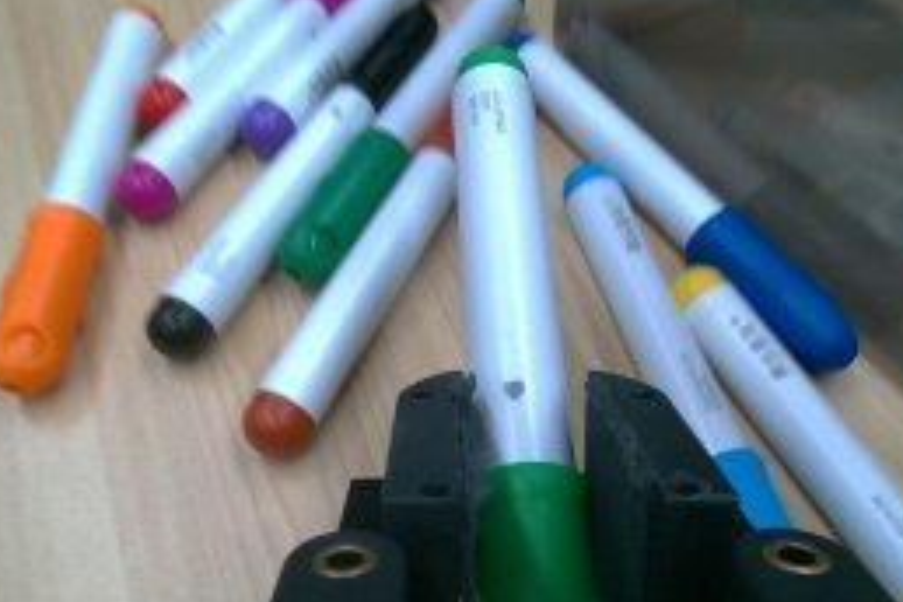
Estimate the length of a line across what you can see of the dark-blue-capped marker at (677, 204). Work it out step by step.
Physical size ≈ 1.5 cm
Edge pixels: (658, 226), (698, 182)
Size in pixels = √((698 − 658)² + (226 − 182)²) = 59 px
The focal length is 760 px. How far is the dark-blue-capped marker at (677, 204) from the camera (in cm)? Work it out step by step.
Depth = focal length × physical size ÷ size in pixels = 760 × 1.5 ÷ 59 = 19.3 cm
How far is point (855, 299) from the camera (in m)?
0.184
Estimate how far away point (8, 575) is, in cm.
15.1
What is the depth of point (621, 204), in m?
0.193
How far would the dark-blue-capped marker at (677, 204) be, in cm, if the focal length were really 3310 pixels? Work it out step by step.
Depth = focal length × physical size ÷ size in pixels = 3310 × 1.5 ÷ 59 = 84.2 cm
